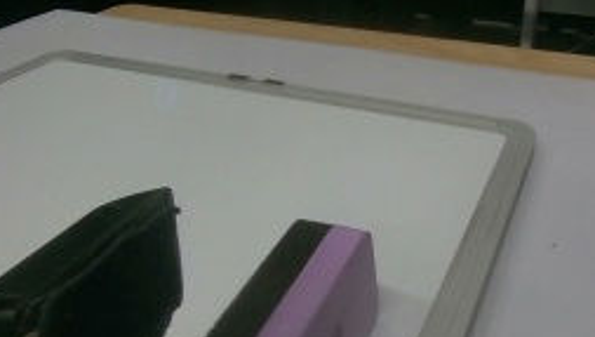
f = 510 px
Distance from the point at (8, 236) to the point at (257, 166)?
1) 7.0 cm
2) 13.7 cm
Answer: 2)
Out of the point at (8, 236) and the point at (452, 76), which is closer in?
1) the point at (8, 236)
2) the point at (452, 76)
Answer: 1)
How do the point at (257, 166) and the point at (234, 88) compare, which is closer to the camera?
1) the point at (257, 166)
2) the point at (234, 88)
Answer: 1)
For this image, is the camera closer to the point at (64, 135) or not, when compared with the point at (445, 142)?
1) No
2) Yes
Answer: 1)
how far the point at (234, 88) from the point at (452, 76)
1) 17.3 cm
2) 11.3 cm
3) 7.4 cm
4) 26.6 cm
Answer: 1)
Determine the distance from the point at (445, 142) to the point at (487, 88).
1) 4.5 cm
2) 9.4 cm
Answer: 2)
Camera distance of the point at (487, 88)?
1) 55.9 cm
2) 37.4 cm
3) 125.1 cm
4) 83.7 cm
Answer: 2)
